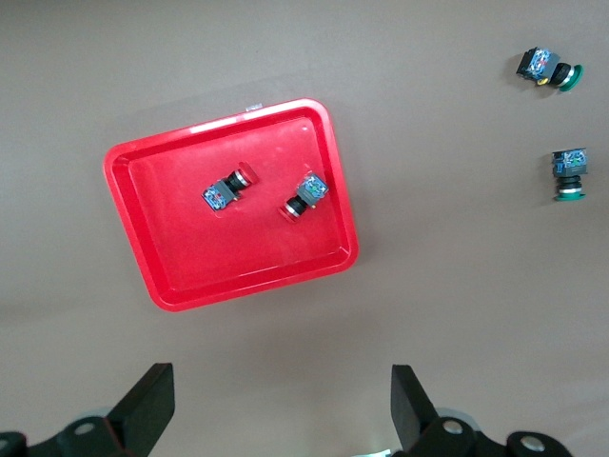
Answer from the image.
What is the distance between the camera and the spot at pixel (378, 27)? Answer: 52.0 centimeters
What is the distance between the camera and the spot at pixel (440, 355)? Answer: 65.0 centimeters
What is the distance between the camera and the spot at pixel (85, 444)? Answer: 9.7 centimeters
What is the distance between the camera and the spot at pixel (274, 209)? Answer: 57.5 centimeters
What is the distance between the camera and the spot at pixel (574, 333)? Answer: 65.4 centimeters
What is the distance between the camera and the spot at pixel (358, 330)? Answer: 63.1 centimeters
